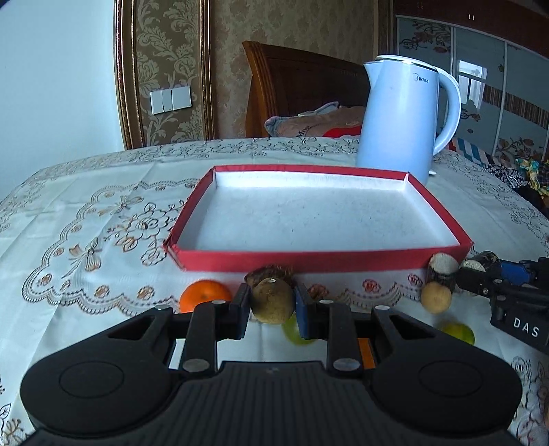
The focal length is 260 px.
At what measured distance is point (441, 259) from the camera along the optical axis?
8.48 inches

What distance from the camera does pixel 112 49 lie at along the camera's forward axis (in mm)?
596

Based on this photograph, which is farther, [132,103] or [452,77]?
[132,103]

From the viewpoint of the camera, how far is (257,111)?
1175 mm

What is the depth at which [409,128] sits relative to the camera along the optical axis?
14.54 inches

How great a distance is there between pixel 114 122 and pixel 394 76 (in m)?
0.881

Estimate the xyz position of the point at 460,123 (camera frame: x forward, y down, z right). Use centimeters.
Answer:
(253.3, -140.4, 252.4)

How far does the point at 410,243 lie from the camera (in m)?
0.278

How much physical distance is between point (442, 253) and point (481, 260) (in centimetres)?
6.0

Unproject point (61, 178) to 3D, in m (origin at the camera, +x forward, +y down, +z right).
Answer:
(0.472, -0.125, -0.522)

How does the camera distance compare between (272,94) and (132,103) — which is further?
(272,94)

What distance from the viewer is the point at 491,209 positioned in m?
0.367

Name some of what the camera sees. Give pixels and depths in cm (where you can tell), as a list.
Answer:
- green fruit (291, 331)
- small brown round fruit (272, 301): 13.5 cm
- lace tablecloth (86, 240)
- red tray (318, 260): 22.7 cm
- orange (202, 297)
- yellow-green fruit (457, 333)

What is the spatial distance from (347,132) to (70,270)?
3.947 ft

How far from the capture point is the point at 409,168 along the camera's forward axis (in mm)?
401

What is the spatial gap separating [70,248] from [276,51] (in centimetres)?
133.6

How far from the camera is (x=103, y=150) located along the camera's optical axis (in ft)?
2.539

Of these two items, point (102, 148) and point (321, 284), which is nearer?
point (321, 284)
